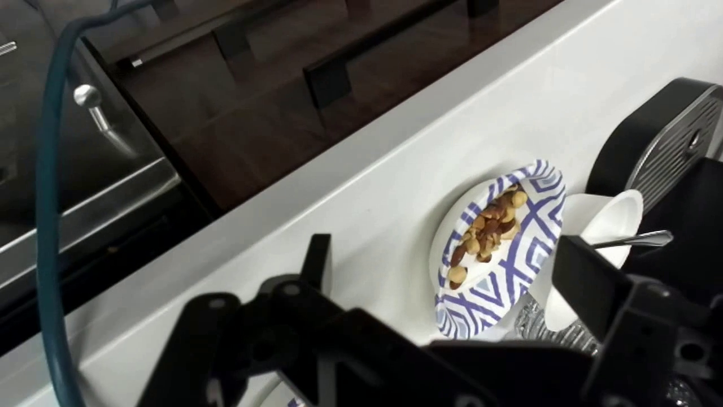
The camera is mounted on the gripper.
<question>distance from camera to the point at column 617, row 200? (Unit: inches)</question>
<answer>14 in</answer>
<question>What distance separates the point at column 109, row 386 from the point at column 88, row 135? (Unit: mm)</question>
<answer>153 mm</answer>
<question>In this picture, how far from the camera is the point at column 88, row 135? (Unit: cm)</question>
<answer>26 cm</answer>
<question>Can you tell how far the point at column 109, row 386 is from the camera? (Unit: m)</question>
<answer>0.20 m</answer>
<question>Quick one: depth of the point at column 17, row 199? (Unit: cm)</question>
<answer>22 cm</answer>
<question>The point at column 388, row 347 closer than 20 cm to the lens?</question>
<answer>Yes</answer>
